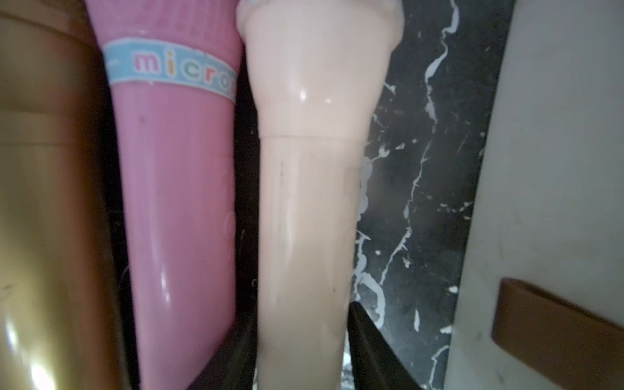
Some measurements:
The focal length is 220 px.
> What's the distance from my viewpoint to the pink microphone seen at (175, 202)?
The camera is separated from the pink microphone seen at (175, 202) by 6.7 cm.
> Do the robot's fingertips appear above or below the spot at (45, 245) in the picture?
In the picture, the robot's fingertips are below the spot at (45, 245).
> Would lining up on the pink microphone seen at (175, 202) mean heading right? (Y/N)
N
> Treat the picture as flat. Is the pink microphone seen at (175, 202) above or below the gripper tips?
The pink microphone seen at (175, 202) appears above the gripper tips in the picture.
